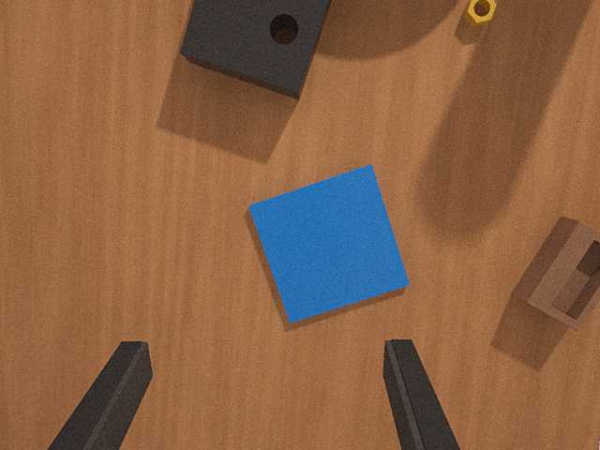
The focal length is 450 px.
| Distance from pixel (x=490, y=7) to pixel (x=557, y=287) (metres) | 0.19 metres |
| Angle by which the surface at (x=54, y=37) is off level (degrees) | 0 degrees |
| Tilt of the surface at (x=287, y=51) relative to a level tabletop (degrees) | 0 degrees |
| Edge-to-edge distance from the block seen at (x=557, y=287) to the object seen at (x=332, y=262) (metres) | 0.07 metres |
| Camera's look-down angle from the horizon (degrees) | 82 degrees |
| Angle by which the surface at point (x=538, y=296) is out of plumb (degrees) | 89 degrees |
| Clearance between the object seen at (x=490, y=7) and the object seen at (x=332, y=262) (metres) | 0.11 metres |
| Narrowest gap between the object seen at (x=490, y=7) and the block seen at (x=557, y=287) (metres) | 0.14 metres |
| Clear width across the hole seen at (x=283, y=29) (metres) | 0.02 metres |
